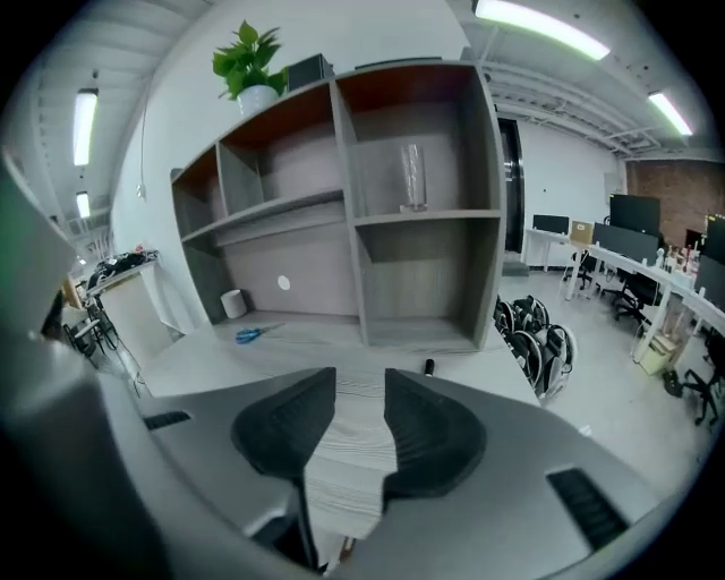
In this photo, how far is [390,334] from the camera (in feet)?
1.35

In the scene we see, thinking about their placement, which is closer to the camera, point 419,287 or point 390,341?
point 390,341

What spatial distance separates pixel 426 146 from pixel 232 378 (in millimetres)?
675

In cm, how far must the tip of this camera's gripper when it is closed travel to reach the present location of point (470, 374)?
28.6

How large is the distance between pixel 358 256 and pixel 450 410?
0.27 meters

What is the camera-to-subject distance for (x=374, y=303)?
1.451 ft

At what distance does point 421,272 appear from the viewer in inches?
16.36

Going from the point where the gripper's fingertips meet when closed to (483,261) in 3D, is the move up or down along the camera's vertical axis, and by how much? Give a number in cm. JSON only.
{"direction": "up", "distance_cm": 10.3}

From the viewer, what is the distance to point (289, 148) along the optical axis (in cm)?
36.9

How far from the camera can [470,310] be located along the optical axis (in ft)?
1.21

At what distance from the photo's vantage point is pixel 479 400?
0.05m

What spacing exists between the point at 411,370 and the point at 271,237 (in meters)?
0.52

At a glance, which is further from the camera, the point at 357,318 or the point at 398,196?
the point at 357,318

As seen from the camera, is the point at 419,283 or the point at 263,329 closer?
the point at 419,283

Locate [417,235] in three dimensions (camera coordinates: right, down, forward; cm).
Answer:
(13.5, -12.1, 38.5)

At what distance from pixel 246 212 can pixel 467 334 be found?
1.911ft

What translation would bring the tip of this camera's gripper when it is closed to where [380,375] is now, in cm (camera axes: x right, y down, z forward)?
(4.4, 11.7, 19.5)

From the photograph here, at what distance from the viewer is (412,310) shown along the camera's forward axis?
0.46 metres

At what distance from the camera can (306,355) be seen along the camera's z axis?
37.5 centimetres

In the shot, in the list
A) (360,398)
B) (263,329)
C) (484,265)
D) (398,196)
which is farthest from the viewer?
(263,329)

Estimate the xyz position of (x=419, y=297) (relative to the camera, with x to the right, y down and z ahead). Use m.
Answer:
(0.159, 0.031, 0.442)

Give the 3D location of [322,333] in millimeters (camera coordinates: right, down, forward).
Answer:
(-104, 130, 451)

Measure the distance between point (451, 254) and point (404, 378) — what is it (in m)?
0.37

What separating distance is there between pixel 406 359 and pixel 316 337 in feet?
0.78

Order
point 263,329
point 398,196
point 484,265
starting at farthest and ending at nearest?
1. point 263,329
2. point 398,196
3. point 484,265

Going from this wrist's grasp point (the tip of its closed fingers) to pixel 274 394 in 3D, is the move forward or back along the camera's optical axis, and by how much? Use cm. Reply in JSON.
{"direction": "back", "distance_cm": 4.5}

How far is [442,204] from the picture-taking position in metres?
0.34
